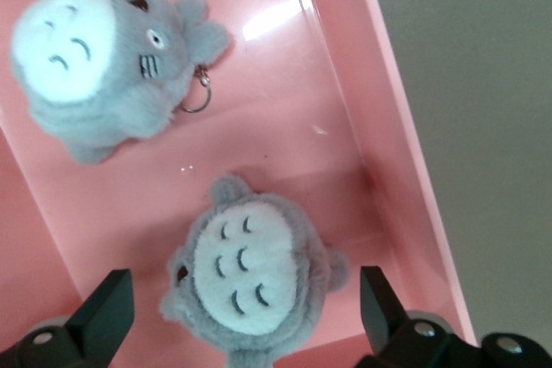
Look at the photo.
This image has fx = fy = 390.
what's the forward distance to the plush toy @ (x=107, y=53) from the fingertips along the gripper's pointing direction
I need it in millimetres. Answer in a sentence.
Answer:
For the fingertips to be even with the plush toy @ (x=107, y=53), the arm must advance 20 mm.
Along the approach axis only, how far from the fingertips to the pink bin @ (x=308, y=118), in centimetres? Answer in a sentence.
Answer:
Projected onto the approach axis, the distance from the fingertips to the pink bin @ (x=308, y=118) comes to 8.7 cm.
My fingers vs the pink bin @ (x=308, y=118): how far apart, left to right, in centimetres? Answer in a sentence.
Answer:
Laterally, the pink bin @ (x=308, y=118) lies away from the gripper tips by 3.4 cm right.
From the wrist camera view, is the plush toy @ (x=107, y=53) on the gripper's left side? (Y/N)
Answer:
Y
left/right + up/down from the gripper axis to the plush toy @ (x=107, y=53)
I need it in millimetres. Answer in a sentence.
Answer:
Aligning the claw with the plush toy @ (x=107, y=53) in the gripper frame takes 63 mm left and 94 mm up.
